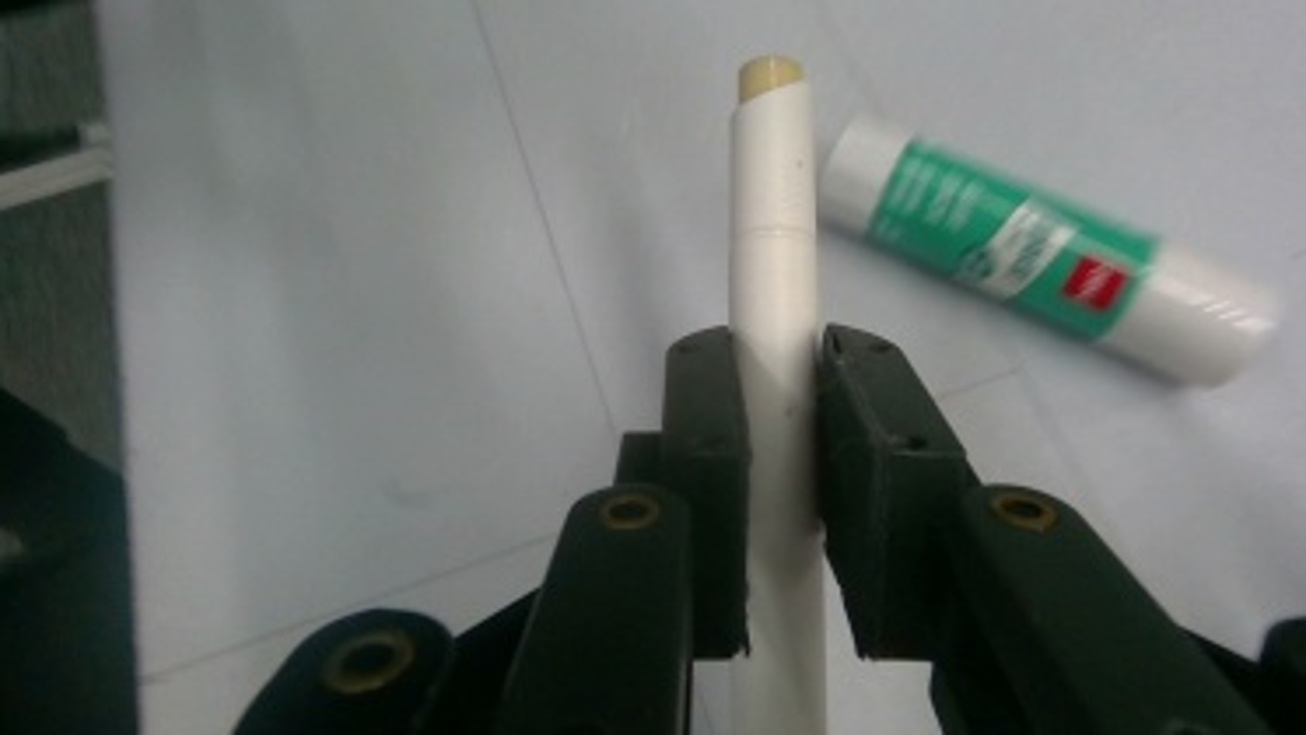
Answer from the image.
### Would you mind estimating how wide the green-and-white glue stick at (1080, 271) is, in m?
0.024 m

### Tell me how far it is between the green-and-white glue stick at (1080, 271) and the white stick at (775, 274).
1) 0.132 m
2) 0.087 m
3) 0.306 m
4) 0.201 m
2

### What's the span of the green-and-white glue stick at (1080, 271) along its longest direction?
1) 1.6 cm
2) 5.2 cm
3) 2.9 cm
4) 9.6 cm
4

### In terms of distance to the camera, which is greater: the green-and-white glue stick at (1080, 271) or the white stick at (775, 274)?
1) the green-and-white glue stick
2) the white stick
1

